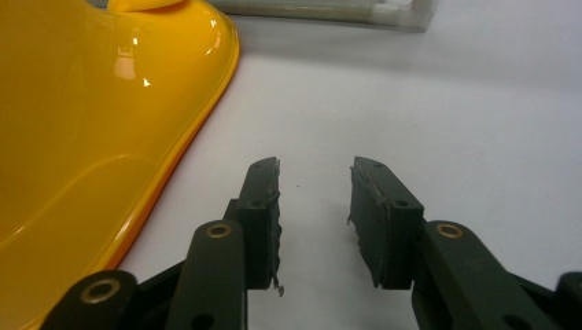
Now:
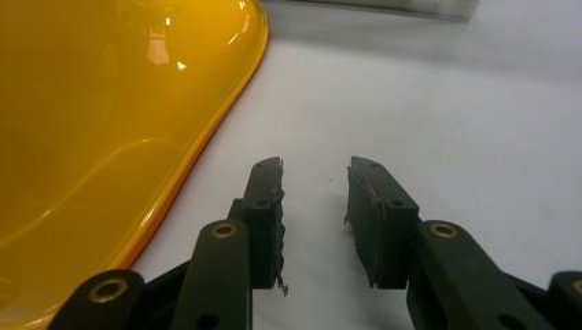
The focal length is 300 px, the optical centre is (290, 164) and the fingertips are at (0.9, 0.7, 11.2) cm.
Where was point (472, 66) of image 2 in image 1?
[429, 74]
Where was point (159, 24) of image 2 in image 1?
[127, 43]
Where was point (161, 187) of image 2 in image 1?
[137, 201]
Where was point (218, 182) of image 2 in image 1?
[195, 193]
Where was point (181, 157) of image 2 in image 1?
[157, 171]
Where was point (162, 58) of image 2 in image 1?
[130, 75]
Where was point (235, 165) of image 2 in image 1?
[211, 176]
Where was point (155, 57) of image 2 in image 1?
[123, 74]
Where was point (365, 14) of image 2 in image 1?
[331, 27]
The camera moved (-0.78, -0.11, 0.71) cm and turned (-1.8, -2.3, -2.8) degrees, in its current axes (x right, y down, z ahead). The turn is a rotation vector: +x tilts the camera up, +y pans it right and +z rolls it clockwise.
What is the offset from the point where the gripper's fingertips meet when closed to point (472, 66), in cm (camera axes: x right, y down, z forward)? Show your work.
In image 1: (429, 74)
Lens distortion: small
Corrected for the turn = (429, 74) rotated by (1.8, 2.3, 2.8) degrees = (450, 69)
Disparity in x = 450 - 472 = -22 px
Pixels from centre = 450 - 290 = 160 px
Depth = (focal length * move right - pixels from centre * move ahead) / disparity = (300 * (-0.78) - 160 * 0.71) / (-22) = (-234 - 113.6) / (-22) = -347.6 / (-22) = 15.8 cm
Right of the camera = (x - centre x) * depth / focal length = (472 - 290) * 15.8 / 300 = 9.6 cm
Down from the camera = (y - centre y) * depth / focal length = (66 - 164) * 15.8 / 300 = -5.2 cm
Offset = (right, down, depth) - fingertips = (9.6, -5.2, 15.8) - (0.9, 0.7, 11.2) = (8.7, -5.9, 4.6) cm
If I closed now, would that point be between the fingertips? no
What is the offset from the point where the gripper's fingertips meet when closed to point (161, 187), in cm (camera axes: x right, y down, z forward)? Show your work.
In image 1: (137, 201)
Lens distortion: small
Corrected for the turn = (137, 201) rotated by (1.8, 2.3, 2.8) degrees = (151, 184)
Disparity in x = 151 - 161 = -10 px
Pixels from centre = 151 - 290 = -139 px
Depth = (focal length * move right - pixels from centre * move ahead) / disparity = (300 * (-0.78) - (-139) * 0.71) / (-10) = (-234 - (-98.69)) / (-10) = -135.31 / (-10) = 13.5 cm
Right of the camera = (x - centre x) * depth / focal length = (161 - 290) * 13.5 / 300 = -5.8 cm
Down from the camera = (y - centre y) * depth / focal length = (187 - 164) * 13.5 / 300 = 1.0 cm
Offset = (right, down, depth) - fingertips = (-5.8, 1.0, 13.5) - (0.9, 0.7, 11.2) = (-6.7, 0.3, 2.3) cm
If I closed now, would that point be between the fingertips? no
